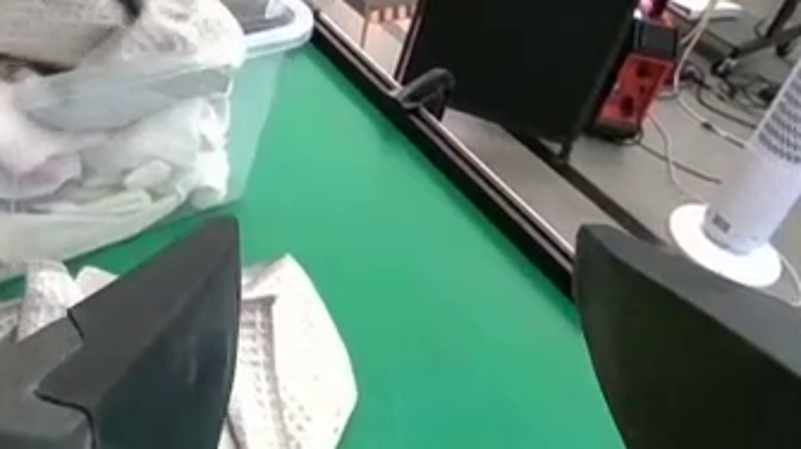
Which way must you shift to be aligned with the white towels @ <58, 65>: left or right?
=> left
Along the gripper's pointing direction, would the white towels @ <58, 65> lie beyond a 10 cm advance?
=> yes
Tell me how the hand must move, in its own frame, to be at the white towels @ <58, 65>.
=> 17.0 cm to the left; 6.9 cm down; 31.5 cm forward
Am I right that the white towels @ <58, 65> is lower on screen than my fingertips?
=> no
